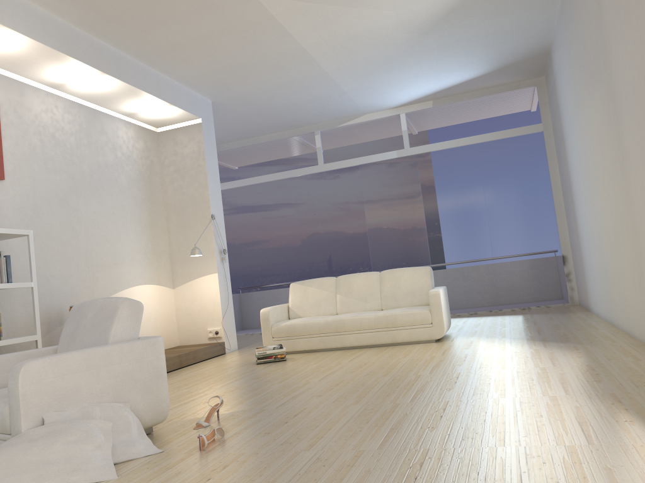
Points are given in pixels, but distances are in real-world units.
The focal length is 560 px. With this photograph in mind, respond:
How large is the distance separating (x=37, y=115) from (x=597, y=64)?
5.42 meters

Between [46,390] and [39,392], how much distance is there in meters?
0.04

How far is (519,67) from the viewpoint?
26.9 feet

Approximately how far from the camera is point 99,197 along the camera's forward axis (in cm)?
655

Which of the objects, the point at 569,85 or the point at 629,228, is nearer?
the point at 629,228

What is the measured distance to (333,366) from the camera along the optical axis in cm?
520

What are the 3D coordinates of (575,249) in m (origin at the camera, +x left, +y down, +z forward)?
(-3.62, 0.12, 8.00)

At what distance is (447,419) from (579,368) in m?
1.42

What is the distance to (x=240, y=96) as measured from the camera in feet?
26.3

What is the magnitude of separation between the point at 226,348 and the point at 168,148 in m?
2.91

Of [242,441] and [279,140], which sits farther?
[279,140]

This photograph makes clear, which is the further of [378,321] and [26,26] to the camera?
[378,321]

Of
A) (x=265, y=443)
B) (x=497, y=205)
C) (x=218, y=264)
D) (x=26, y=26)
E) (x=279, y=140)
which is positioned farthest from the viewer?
(x=279, y=140)

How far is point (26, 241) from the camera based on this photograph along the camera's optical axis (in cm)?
547

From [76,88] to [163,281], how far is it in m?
2.69

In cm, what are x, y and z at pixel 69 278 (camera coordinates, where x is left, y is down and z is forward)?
(269, 39, 594)

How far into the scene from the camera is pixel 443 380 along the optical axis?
397 cm

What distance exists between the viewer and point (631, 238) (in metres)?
4.42

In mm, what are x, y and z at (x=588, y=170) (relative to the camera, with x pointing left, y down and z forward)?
(-2829, -760, 5938)

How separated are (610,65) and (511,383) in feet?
8.48

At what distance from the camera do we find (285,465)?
2.49 metres

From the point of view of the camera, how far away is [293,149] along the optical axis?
11.1 metres

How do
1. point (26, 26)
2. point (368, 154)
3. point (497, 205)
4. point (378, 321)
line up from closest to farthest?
1. point (26, 26)
2. point (378, 321)
3. point (497, 205)
4. point (368, 154)
